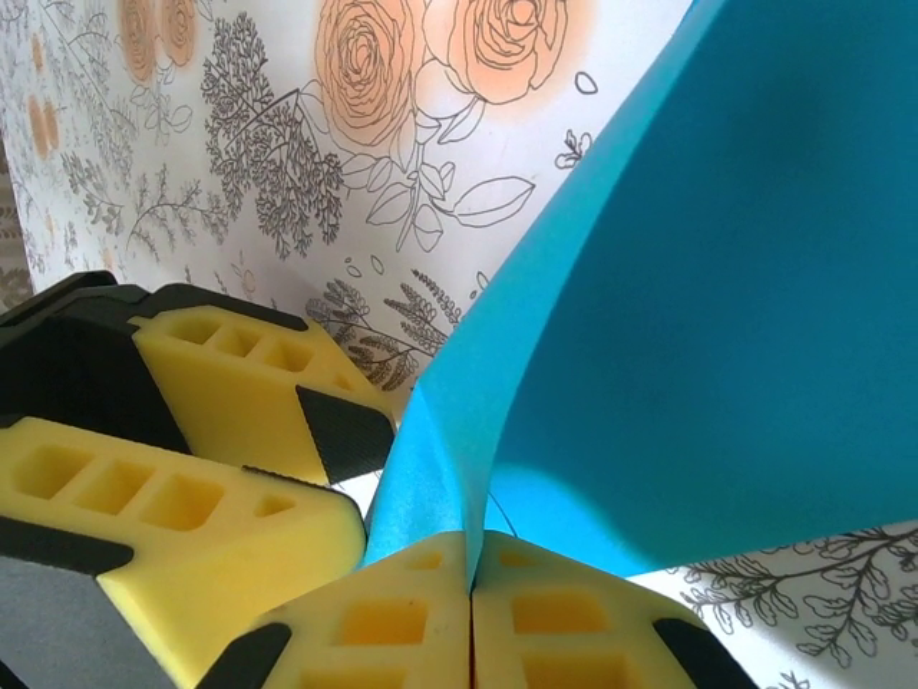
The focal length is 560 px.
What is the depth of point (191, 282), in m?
0.225
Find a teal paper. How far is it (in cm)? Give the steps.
Position in the image: (677, 383)
Edge pixels: (641, 82), (641, 572)
Size in the image = 572 - 82 = 490 px
True size ~ 7.9 cm
Distance = focal length * true size / size in the image = 560 * 7.9 / 490 = 9.0 cm
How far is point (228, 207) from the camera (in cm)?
18.7
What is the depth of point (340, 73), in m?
0.131
